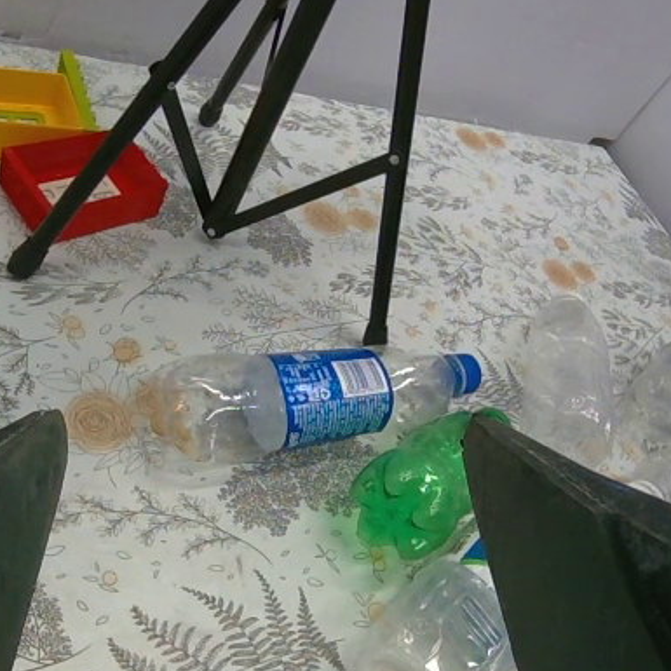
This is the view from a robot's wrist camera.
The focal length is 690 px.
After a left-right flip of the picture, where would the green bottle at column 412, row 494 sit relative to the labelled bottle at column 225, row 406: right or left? left
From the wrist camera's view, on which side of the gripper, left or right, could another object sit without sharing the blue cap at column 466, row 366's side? left
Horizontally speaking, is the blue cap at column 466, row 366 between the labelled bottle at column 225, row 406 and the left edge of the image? no
